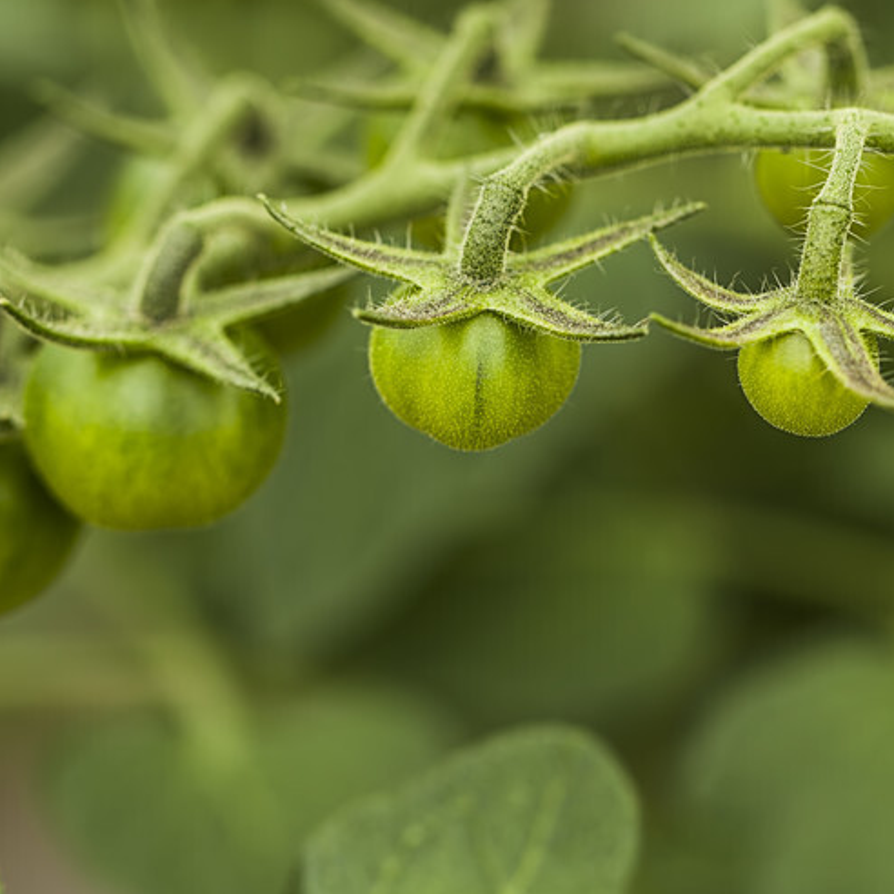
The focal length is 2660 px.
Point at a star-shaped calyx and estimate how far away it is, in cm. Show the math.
Pixel: (486, 295)
Edge pixels: (280, 224), (702, 206)
Size in the image = sqrt((702 - 280)^2 + (224 - 206)^2) = 422 px
True size ≈ 2.5 cm
Distance = focal length * true size / size in the image = 2660 * 2.5 / 422 = 15.8 cm
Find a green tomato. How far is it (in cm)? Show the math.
Pixel: (146, 438)
Edge pixels: (22, 415), (273, 460)
Size in the image = sqrt((273 - 22)^2 + (460 - 415)^2) = 255 px
True size ≈ 1.7 cm
Distance = focal length * true size / size in the image = 2660 * 1.7 / 255 = 17.7 cm
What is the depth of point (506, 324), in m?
0.16
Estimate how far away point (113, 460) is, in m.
0.17
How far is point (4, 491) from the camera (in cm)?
18.4
